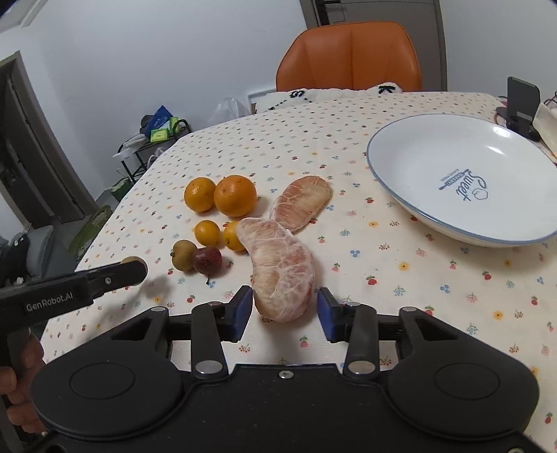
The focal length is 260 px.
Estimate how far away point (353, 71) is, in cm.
69.5
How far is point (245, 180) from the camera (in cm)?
24.5
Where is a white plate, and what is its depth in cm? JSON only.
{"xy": [469, 176], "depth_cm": 21.2}
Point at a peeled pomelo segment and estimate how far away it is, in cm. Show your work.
Location: (283, 265)
Edges: (253, 273), (312, 258)
Size in the image = sqrt((312 - 253)**2 + (273 - 258)**2) = 61 px
Actual size ~ 3.5 cm
Distance from the camera = focal length * actual size / size in the image = 260 * 3.5 / 61 = 14.9 cm
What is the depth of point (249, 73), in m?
1.489
